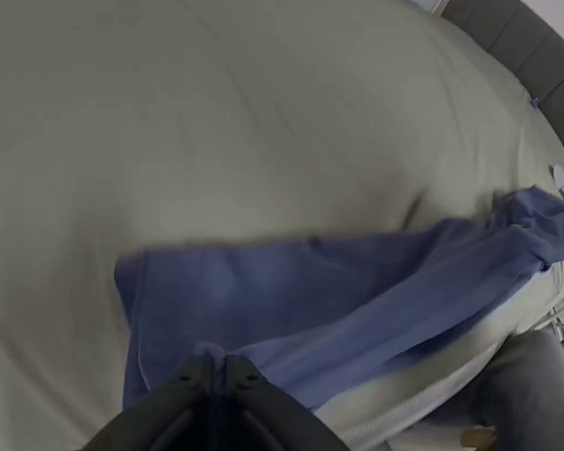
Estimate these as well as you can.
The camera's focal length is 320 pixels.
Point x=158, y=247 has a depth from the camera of 22 cm.
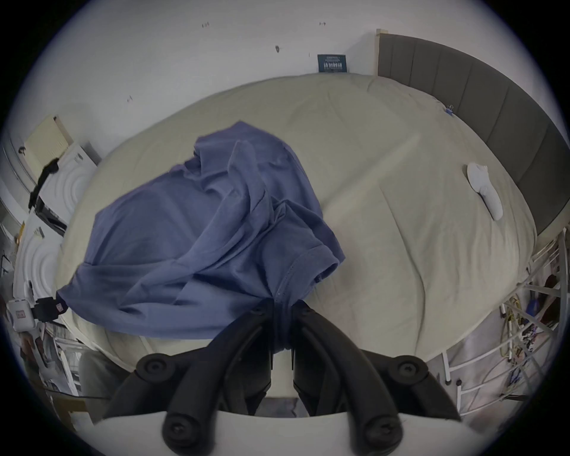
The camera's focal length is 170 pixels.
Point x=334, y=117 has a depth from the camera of 32 cm.
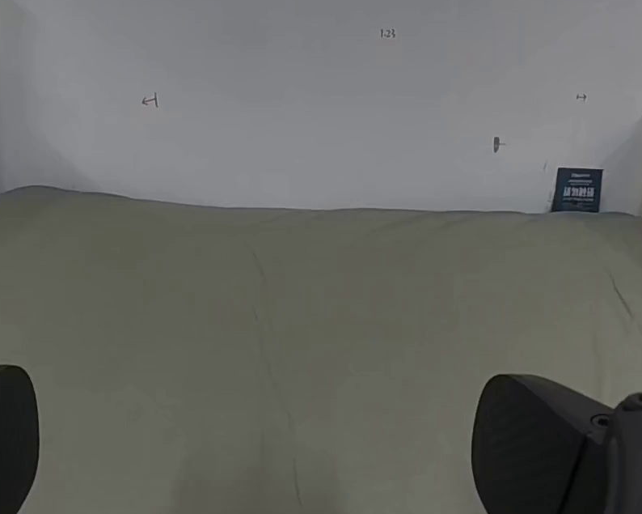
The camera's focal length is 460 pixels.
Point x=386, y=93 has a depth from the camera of 115 cm.
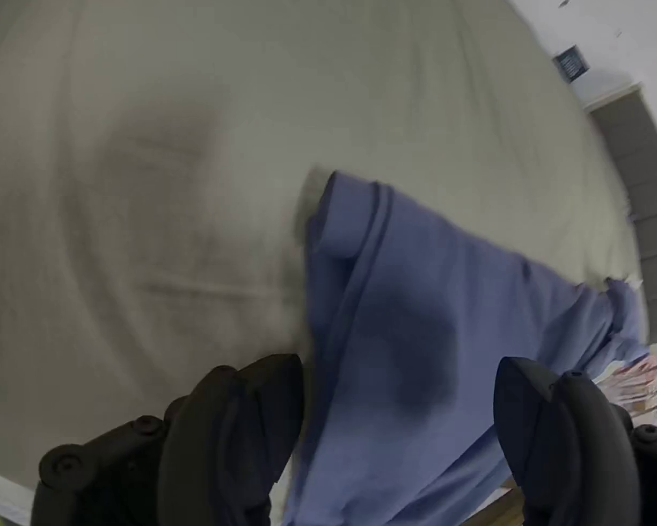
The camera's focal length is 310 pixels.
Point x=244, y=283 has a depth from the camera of 13 cm.
